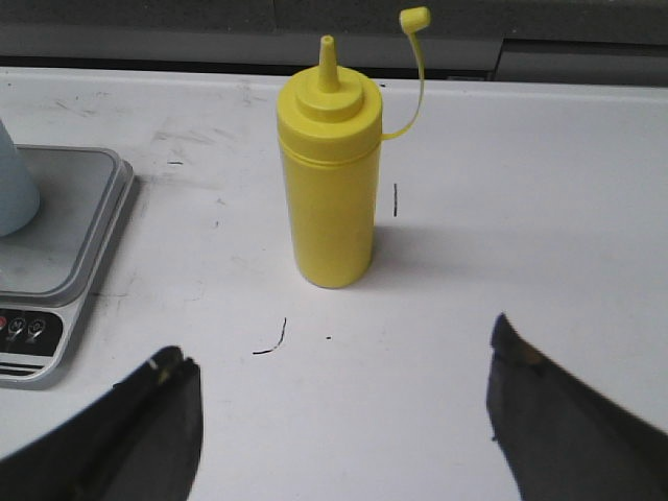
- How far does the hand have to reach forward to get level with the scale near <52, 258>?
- 25.5 centimeters
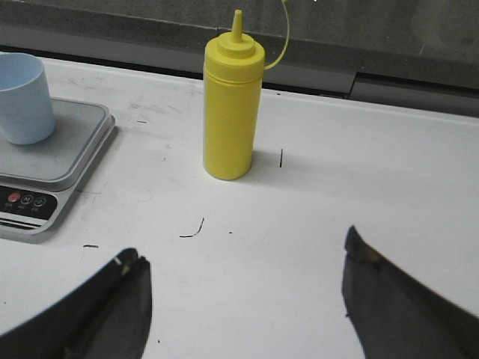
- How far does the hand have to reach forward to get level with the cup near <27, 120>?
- 30.5 centimeters
